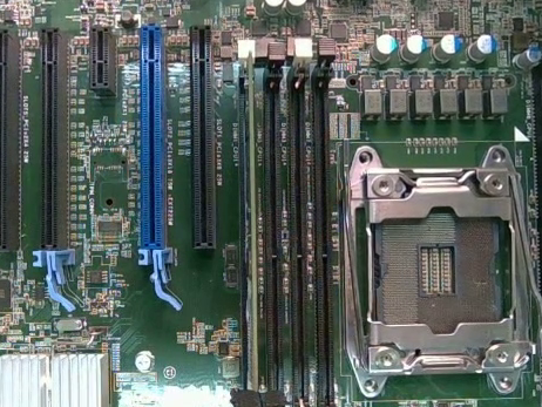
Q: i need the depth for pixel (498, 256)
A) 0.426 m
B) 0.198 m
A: B) 0.198 m
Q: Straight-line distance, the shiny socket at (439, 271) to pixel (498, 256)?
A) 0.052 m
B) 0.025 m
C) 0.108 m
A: B) 0.025 m
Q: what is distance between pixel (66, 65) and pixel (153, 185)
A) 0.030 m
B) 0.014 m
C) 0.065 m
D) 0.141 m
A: C) 0.065 m
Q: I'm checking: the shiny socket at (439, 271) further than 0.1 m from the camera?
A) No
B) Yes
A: B) Yes
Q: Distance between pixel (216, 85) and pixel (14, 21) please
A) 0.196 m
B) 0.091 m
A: B) 0.091 m
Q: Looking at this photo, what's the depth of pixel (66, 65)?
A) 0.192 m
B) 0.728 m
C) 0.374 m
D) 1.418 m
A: A) 0.192 m
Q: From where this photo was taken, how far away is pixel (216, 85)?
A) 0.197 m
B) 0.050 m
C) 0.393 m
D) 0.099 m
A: A) 0.197 m
